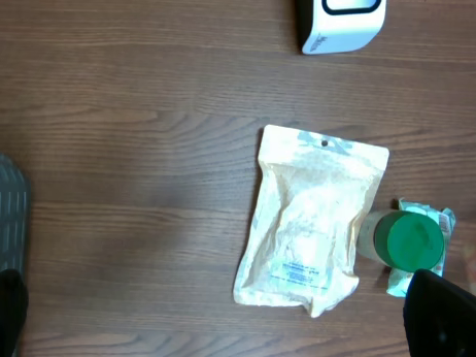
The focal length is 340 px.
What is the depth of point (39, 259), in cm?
41.5
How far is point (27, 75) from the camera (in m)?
0.422
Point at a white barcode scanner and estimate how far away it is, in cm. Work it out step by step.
Location: (341, 10)
Endpoints: (298, 20), (383, 20)
Size in pixels = 383 - 298 = 85 px
Actual size ~ 9.9 cm
Depth = focal length * actual size / size in pixels = 340 * 9.9 / 85 = 39.6 cm
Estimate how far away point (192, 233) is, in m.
0.429
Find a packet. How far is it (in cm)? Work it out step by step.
Location: (323, 170)
Endpoints: (295, 305), (327, 136)
Size in pixels = sqrt((327 - 295)**2 + (305 - 136)**2) = 172 px
Actual size ~ 21.7 cm
Depth = focal length * actual size / size in pixels = 340 * 21.7 / 172 = 42.9 cm
